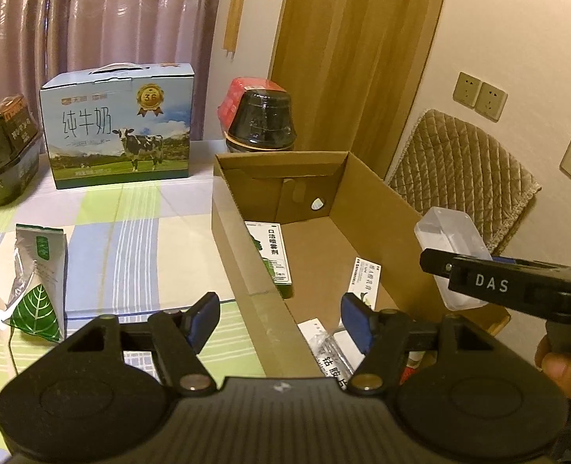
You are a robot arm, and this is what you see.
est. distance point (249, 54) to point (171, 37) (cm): 65.7
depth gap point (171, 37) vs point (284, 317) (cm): 84.9
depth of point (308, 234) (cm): 47.1
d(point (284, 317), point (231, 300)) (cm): 16.5
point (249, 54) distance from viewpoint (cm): 72.3
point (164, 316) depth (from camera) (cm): 9.2
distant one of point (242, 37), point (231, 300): point (242, 37)
